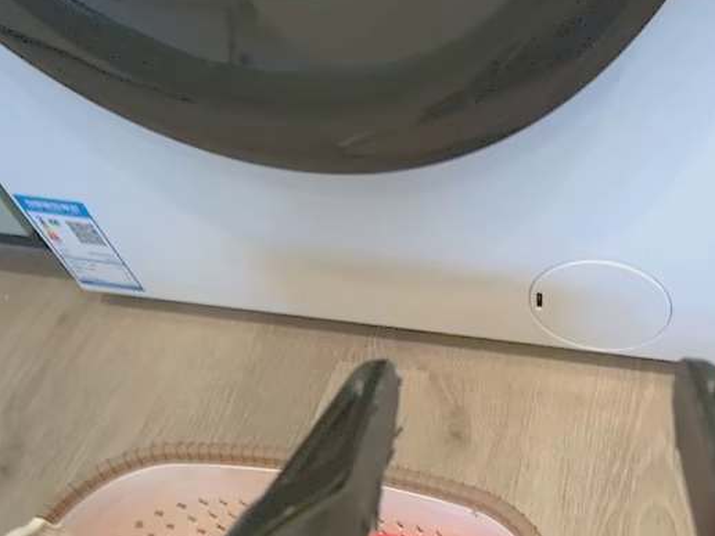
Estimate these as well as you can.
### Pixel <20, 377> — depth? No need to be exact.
Roughly 71 centimeters.

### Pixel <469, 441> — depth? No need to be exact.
Roughly 56 centimeters.

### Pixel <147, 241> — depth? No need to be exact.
Roughly 63 centimeters.

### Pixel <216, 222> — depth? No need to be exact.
Roughly 58 centimeters.

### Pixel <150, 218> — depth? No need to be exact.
Roughly 61 centimeters.

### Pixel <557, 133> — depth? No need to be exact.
Roughly 40 centimeters.

